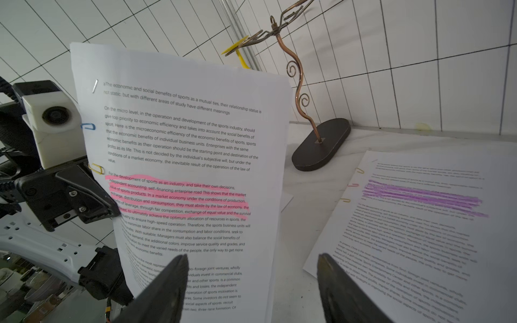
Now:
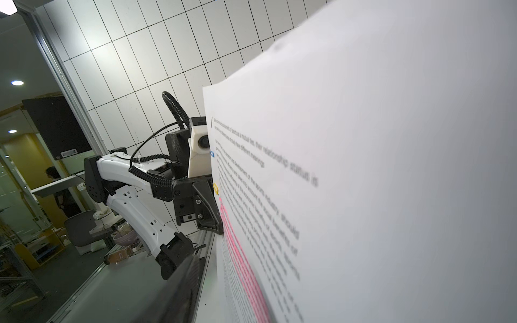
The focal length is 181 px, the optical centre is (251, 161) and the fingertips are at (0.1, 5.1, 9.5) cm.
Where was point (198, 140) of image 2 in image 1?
[42, 115]
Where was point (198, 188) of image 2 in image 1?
[66, 177]
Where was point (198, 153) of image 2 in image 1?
[50, 132]
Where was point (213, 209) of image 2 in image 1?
[98, 194]
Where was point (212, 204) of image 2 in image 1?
[94, 189]
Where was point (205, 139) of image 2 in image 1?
[56, 112]
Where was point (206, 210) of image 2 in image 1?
[88, 198]
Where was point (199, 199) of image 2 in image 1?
[73, 190]
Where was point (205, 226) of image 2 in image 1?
[93, 217]
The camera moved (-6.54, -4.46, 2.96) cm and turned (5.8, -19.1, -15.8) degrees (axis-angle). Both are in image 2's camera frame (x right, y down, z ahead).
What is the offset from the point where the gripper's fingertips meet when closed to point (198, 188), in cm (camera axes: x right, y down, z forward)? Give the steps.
Match in image 1: (66, 177)
Lens distortion: small
Without the rotation = (66, 177) rotated by (-5.8, 19.1, 15.8) degrees = (160, 157)
Disparity in x = 160 - 198 = -38 px
Pixels from centre = 160 - 251 = -91 px
Depth = (focal length · move right - pixels from centre · move ahead) / disparity = (181 · (-6.54) - (-91) · 2.96) / (-38) = (-1183.74 - (-269.36)) / (-38) = -914.38 / (-38) = 24.1 cm
Right of the camera ≈ -7.0 cm
Down from the camera ≈ 3.4 cm
Offset = (right, down, depth) - fingertips = (-7.0, 3.4, 24.1) - (0.1, 5.1, 9.5) = (-7.1, -1.7, 14.6) cm
If I closed now, would that point be between the fingertips? no
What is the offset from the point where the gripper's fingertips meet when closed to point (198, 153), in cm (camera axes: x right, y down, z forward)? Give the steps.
Match in image 1: (50, 132)
Lens distortion: small
Without the rotation = (50, 132) rotated by (-5.8, 19.1, 15.8) degrees = (161, 122)
Disparity in x = 161 - 198 = -37 px
Pixels from centre = 161 - 251 = -90 px
Depth = (focal length · move right - pixels from centre · move ahead) / disparity = (181 · (-6.54) - (-90) · 2.96) / (-37) = (-1183.74 - (-266.4)) / (-37) = -917.34 / (-37) = 24.8 cm
Right of the camera ≈ -7.1 cm
Down from the camera ≈ -1.0 cm
Offset = (right, down, depth) - fingertips = (-7.1, -1.0, 24.8) - (0.1, 5.1, 9.5) = (-7.2, -6.1, 15.3) cm
If I closed now, would that point be between the fingertips? no
